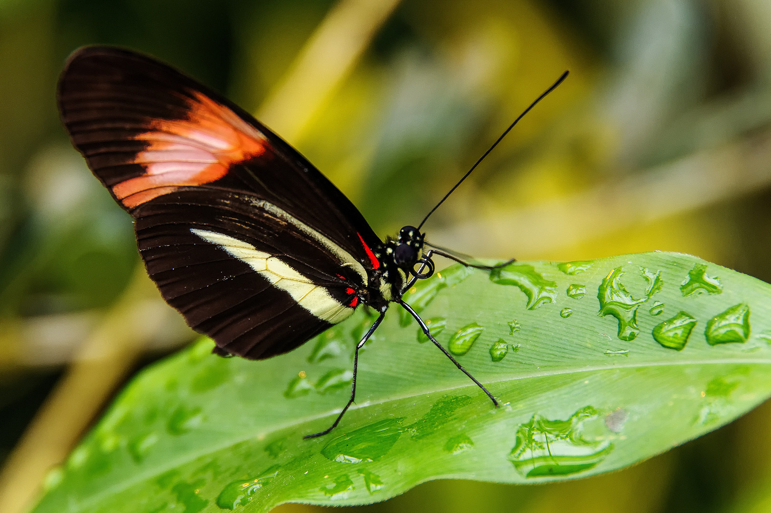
In this image, the depth of the small water bead at pixel [527, 283] is roughly 6.7 cm.
Seen from the camera, of the point at [88, 349] and the point at [108, 60] the further one is the point at [88, 349].
Looking through the camera, the butterfly is about 7.8 cm away.
